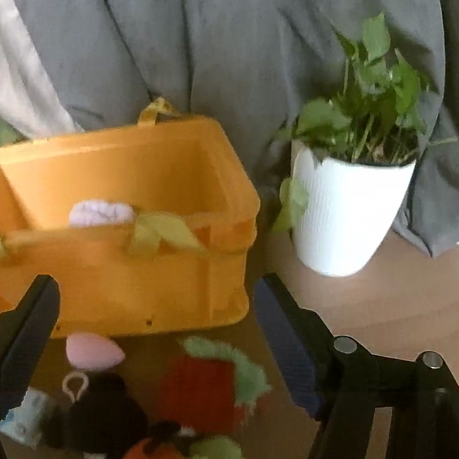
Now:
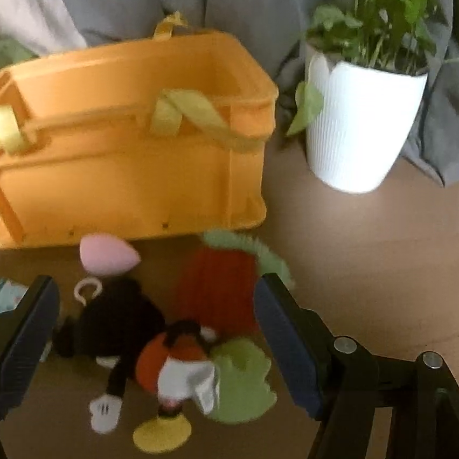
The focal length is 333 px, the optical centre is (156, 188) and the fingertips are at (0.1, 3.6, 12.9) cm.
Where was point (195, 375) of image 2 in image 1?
out of view
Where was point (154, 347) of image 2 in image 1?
[135, 452]
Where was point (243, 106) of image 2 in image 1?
[223, 225]
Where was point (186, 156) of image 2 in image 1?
[167, 266]
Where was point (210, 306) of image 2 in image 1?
[190, 409]
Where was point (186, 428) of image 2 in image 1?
out of view
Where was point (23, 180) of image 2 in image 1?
[9, 279]
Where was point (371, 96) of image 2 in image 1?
[358, 189]
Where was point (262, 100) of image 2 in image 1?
[242, 219]
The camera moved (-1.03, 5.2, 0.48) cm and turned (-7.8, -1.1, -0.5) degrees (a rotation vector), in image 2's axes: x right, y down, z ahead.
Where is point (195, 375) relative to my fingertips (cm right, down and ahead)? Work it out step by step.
Match in image 1: out of view, so can't triangulate
Estimated depth ≈ 16.4 cm
Right of the camera ≈ 2.2 cm
Down from the camera ≈ 10.5 cm
Offset = (right, down, depth) − fingertips = (2.2, 10.5, 16.4) − (0.1, 3.6, 12.9) = (2.1, 6.9, 3.5) cm
Between the fingers? no
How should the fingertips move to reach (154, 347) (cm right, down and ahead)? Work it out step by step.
Match in image 1: (135, 452)
Lens distortion: too large to triangulate
Estimated depth ≈ 17.6 cm
Right of the camera ≈ -0.1 cm
Down from the camera ≈ 9.2 cm
Offset = (right, down, depth) − fingertips = (-0.1, 9.2, 17.6) − (0.1, 3.6, 12.9) = (-0.2, 5.6, 4.7) cm
Between the fingers? no
